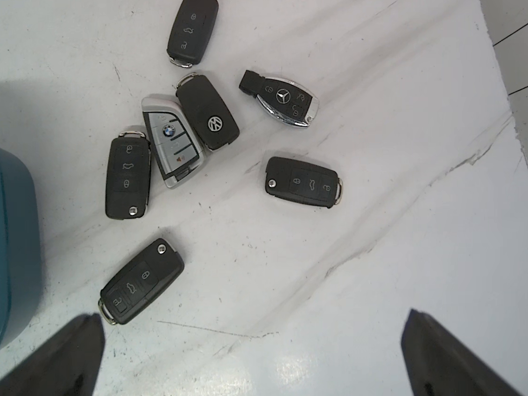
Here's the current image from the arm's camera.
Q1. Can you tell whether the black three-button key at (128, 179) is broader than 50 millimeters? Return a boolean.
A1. False

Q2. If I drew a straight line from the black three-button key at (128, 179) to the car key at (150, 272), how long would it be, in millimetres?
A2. Around 71 millimeters.

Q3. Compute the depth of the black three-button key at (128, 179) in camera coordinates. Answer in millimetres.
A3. Around 255 millimeters.

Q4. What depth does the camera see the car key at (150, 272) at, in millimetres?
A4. Around 242 millimeters.

